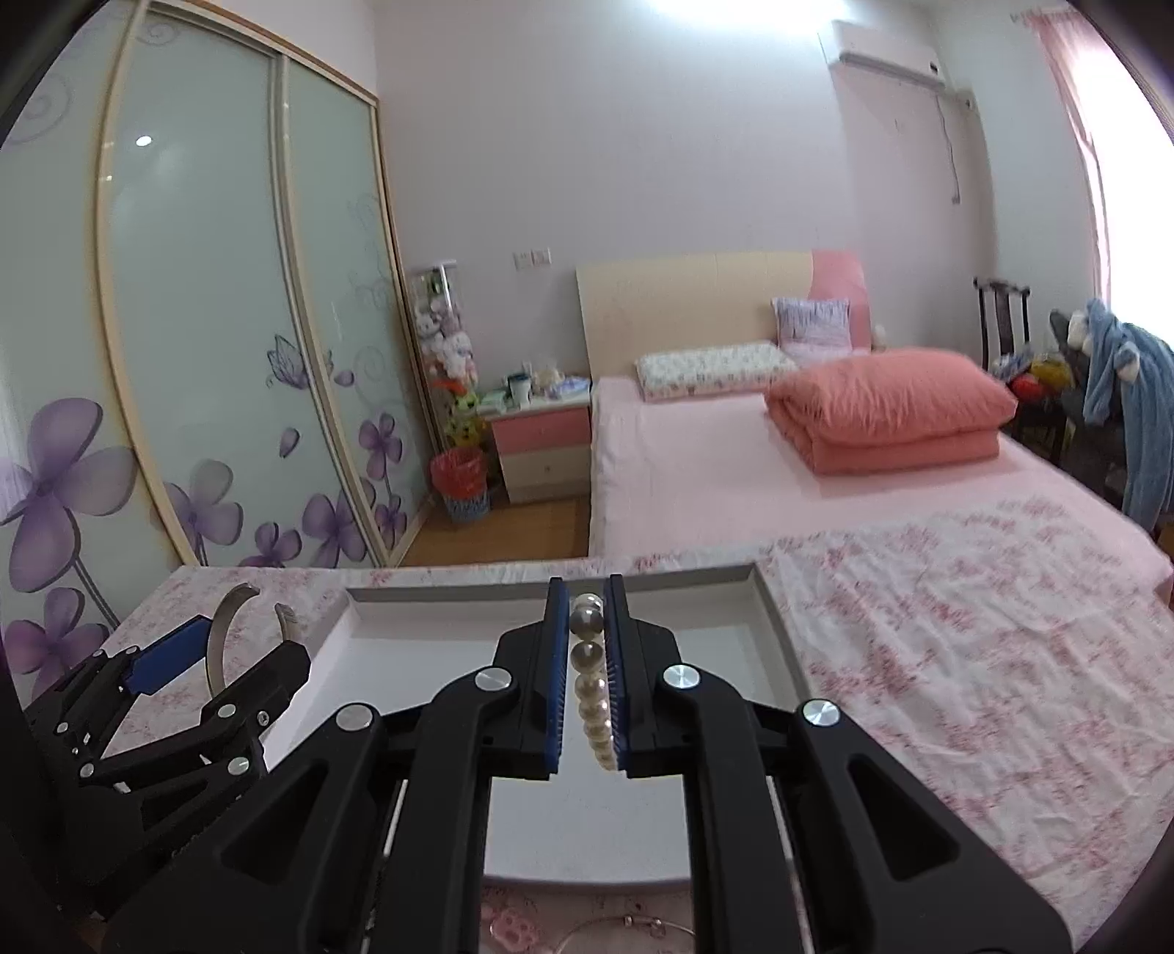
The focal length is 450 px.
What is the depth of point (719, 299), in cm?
195.1
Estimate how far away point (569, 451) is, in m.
1.98
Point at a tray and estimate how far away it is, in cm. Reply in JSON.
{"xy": [588, 826], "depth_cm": 17.1}
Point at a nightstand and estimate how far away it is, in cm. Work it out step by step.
Pixel: (544, 439)
Edge pixels: (535, 398), (548, 498)
Span in pixels = √((548 - 535)² + (498 - 398)²) = 101 px
Physical span ≈ 46.0 cm
Depth = focal length · physical span / span in pixels = 450 · 46.0 / 101 = 205.0 cm
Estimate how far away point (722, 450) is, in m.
1.27
